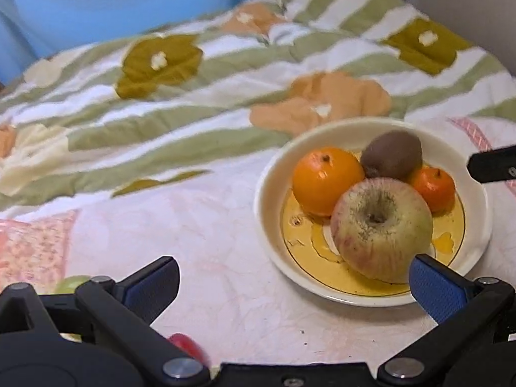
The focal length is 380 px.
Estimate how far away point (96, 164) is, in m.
0.732
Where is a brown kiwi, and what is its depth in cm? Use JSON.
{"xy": [394, 153], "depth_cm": 32.6}
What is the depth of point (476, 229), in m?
0.275
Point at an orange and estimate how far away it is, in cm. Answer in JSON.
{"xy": [324, 174], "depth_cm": 30.4}
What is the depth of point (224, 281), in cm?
29.8
